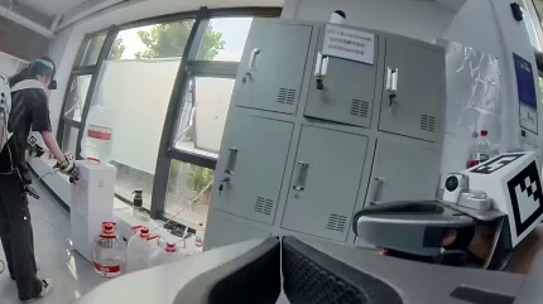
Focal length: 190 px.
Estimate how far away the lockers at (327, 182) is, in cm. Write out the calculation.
Real span ≈ 27.0 cm
Endpoints: (292, 175), (360, 189)
Span in the image = √((360 - 292)² + (189 - 175)²) = 69 px
Depth = focal length × real span / span in the image = 190 × 27.0 / 69 = 74.3 cm
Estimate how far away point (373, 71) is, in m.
0.701
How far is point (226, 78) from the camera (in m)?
1.673
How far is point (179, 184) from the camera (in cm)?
172.2
